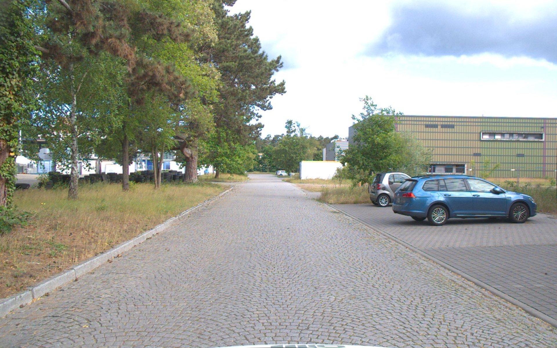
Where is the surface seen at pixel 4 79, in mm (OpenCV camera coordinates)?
(-5007, -1572, 8412)

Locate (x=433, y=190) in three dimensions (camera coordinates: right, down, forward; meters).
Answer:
(4.69, 0.56, 14.54)

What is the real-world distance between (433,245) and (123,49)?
857 centimetres

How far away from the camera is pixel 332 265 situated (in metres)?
7.72

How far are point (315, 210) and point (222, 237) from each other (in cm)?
852

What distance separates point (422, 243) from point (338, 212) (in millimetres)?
8443

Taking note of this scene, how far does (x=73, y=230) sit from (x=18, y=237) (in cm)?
165

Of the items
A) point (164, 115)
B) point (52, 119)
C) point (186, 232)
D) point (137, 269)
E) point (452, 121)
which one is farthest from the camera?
point (452, 121)

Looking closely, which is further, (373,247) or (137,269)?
(373,247)

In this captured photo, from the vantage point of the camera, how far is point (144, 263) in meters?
7.90

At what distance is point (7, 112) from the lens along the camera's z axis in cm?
851

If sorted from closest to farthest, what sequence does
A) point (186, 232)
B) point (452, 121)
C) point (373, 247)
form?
point (373, 247)
point (186, 232)
point (452, 121)

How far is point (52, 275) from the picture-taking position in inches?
249

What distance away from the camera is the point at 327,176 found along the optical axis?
6327cm

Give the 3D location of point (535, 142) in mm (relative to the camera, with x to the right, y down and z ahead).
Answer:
(42497, -4664, 78817)

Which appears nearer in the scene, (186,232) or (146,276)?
(146,276)

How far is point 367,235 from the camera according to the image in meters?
11.8

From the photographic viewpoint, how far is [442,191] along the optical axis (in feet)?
47.6

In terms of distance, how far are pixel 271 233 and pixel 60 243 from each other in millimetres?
4815

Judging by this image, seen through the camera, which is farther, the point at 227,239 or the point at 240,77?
the point at 240,77

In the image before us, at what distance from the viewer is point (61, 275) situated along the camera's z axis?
6502 mm

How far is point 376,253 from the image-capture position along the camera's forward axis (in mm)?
9146

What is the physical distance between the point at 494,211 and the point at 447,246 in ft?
16.6
